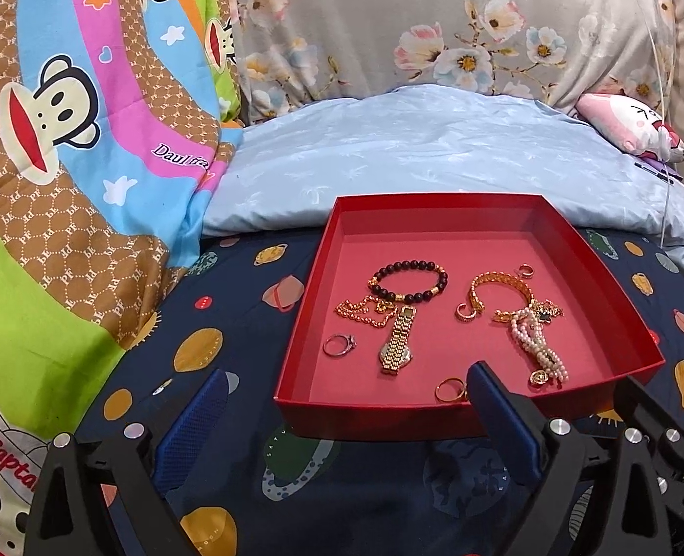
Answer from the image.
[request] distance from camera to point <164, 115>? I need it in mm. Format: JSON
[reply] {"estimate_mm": 452}
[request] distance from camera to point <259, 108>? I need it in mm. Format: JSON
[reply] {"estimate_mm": 962}
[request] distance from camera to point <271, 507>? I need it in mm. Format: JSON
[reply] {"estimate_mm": 131}
